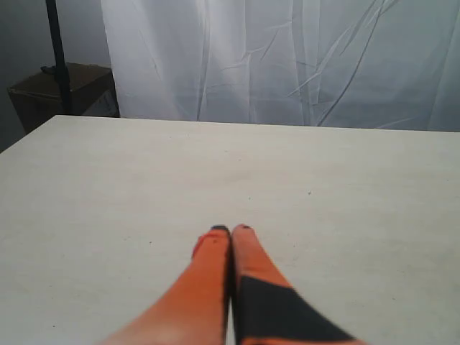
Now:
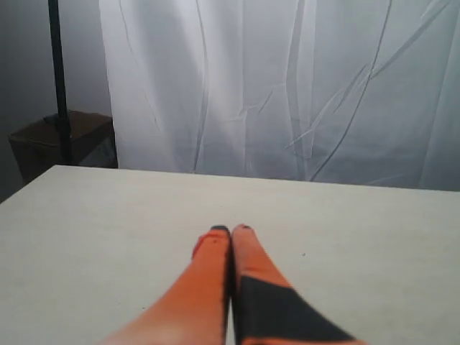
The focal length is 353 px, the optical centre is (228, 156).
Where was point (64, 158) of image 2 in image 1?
[65, 109]
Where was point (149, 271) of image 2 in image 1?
[155, 210]
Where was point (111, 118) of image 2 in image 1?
[110, 69]
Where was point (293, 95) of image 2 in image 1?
[299, 37]
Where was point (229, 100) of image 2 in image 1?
[232, 44]
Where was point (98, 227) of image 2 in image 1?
[102, 171]
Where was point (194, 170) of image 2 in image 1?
[197, 119]
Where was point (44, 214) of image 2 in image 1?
[48, 160]
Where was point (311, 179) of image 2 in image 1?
[318, 124]
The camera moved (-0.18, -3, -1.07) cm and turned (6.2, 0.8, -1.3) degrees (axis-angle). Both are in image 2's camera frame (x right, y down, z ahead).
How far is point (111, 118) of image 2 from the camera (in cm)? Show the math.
Match in image 1: (110, 69)
Lens distortion: small
Without the rotation = (110, 69) rotated by (-6.2, -0.8, 1.3) degrees = (109, 106)
Parallax in y = 106 - 118 = -12 px
Pixels from centre = 106 - 156 = -50 px
Depth = (focal length · move down - pixels from centre · move ahead) / parallax = (353 · (-3) - (-50) · (-1.07)) / (-12) = (-1059 - 53.5) / (-12) = -1112.5 / (-12) = 92.7 cm
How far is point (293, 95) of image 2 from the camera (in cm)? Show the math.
Match in image 1: (299, 37)
Lens distortion: small
Without the rotation = (299, 37) rotated by (-6.2, -0.8, 1.3) degrees = (294, 80)
Parallax in y = 80 - 95 = -15 px
Pixels from centre = 80 - 156 = -76 px
Depth = (focal length · move down - pixels from centre · move ahead) / parallax = (353 · (-3) - (-76) · (-1.07)) / (-15) = (-1059 - 81.32) / (-15) = -1140.32 / (-15) = 76.0 cm
